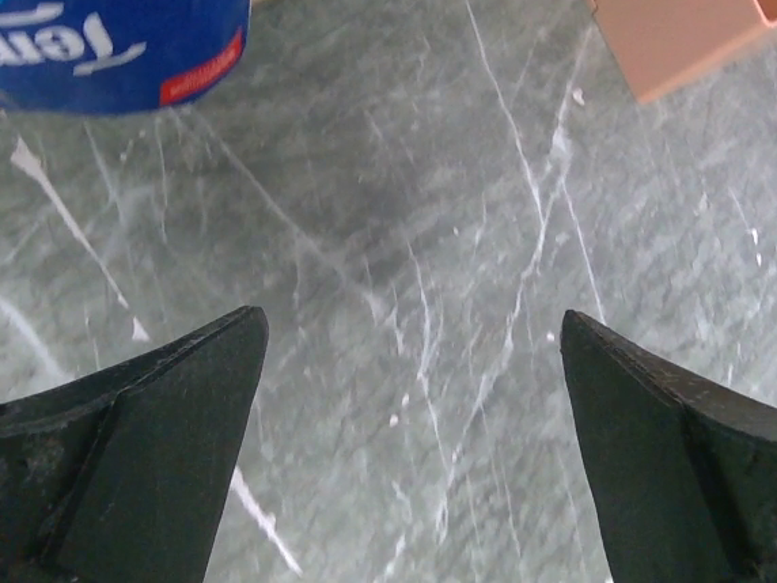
the peach-orange slotted file organizer seen at 683,2 horizontal side vs hand:
Right
depth reading for the peach-orange slotted file organizer seen at 683,2:
0.270 m
